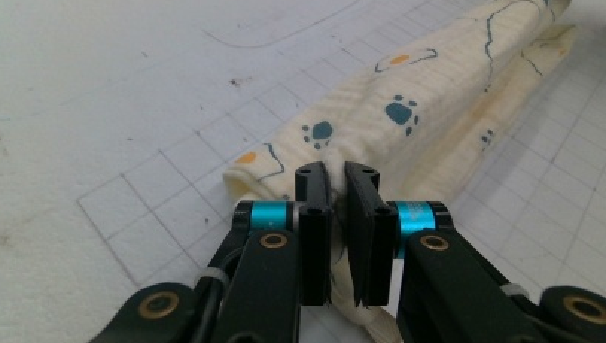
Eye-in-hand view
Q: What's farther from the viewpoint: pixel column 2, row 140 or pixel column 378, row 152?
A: pixel column 2, row 140
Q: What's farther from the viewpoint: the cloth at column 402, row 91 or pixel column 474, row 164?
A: pixel column 474, row 164
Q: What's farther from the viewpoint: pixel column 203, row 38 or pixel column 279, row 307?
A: pixel column 203, row 38
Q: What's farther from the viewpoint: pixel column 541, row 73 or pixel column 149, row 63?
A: pixel column 541, row 73
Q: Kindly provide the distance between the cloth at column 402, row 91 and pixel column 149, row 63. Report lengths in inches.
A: 5.7
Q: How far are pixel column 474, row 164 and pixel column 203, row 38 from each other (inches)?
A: 7.1
